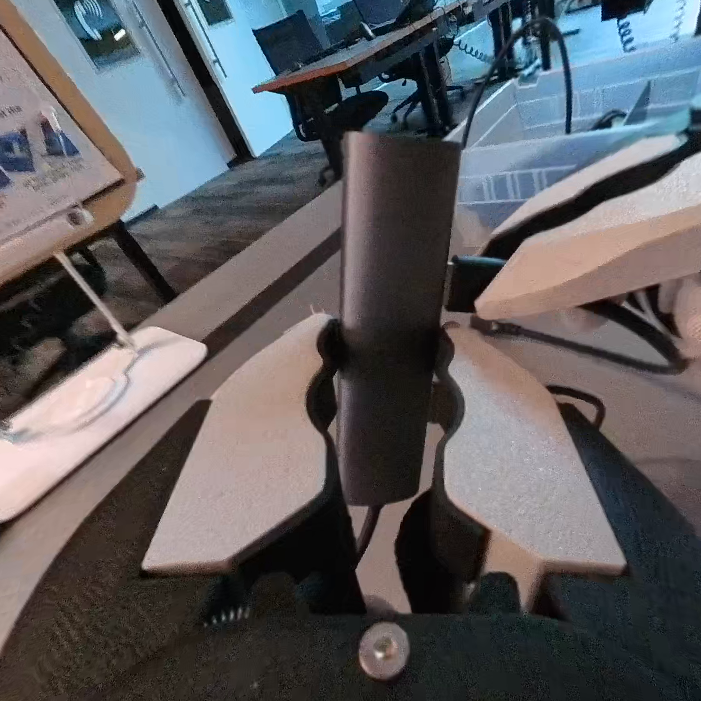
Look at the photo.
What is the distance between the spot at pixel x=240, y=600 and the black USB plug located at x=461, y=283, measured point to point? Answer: 9 centimetres
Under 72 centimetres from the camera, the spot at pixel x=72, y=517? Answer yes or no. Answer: yes
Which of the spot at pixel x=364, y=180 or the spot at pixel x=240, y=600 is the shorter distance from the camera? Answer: the spot at pixel x=240, y=600
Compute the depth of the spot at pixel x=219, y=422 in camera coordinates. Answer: 9 centimetres
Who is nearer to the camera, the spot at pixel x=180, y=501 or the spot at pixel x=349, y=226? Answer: the spot at pixel x=180, y=501
